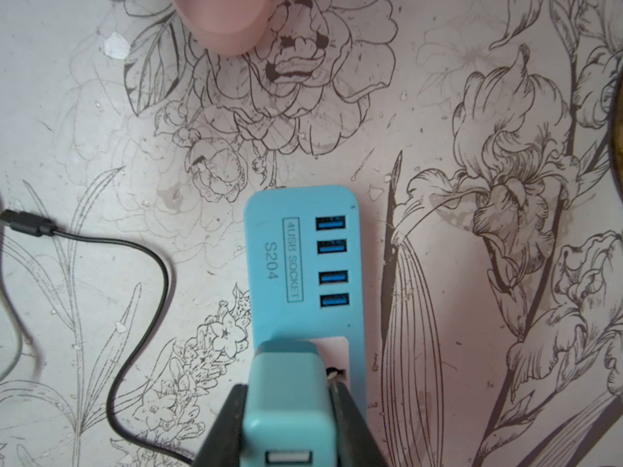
Distance from the end of the fingers to the teal charger block located at column 287, row 431, please. A rough figure will do.
Answer: 1 inch
3 inches forward along the gripper axis — would that still leave it short of the blue power strip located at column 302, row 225? Reply YES or NO.
Answer: NO
wrist camera: gripper needs up or down to point at the blue power strip?
Answer: Up
